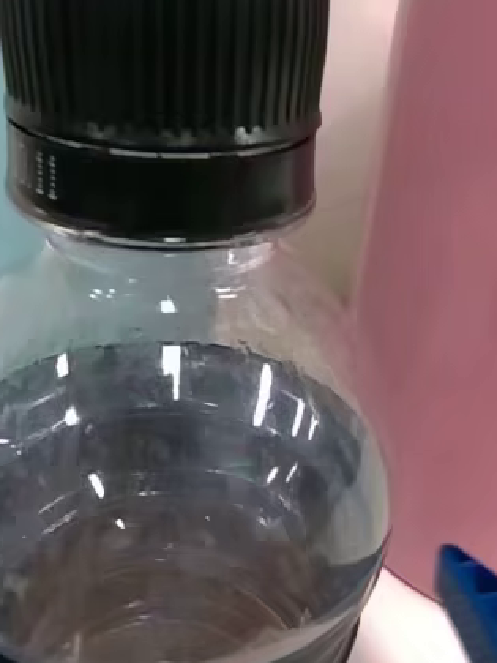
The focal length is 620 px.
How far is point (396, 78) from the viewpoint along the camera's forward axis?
16.8 centimetres

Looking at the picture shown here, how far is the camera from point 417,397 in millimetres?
179

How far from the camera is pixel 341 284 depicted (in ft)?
1.208

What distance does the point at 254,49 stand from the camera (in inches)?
2.65

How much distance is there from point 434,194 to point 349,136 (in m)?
0.180

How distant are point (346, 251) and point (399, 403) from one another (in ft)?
0.601

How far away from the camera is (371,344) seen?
193mm

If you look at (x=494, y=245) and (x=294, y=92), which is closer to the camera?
(x=294, y=92)

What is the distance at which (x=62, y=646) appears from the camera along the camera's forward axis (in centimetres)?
6.8

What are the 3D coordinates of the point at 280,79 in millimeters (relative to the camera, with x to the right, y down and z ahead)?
(3, -28, 72)

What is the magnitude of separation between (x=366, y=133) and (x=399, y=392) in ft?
0.597

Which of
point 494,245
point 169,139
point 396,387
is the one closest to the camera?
point 169,139

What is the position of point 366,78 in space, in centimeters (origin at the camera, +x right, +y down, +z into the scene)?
(5.6, -12.0, 31.0)

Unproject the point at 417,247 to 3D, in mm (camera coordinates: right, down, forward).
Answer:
(44, -22, 166)

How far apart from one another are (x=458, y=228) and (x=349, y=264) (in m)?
0.210

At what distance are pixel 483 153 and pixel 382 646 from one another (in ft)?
0.497

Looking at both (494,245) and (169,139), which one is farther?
(494,245)

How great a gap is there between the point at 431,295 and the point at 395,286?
0.047 feet

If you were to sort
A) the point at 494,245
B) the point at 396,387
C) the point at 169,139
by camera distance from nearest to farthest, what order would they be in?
1. the point at 169,139
2. the point at 494,245
3. the point at 396,387

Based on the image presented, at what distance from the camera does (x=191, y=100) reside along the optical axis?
0.220 ft

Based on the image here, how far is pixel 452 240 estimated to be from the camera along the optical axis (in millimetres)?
155

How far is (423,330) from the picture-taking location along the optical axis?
17.0 cm
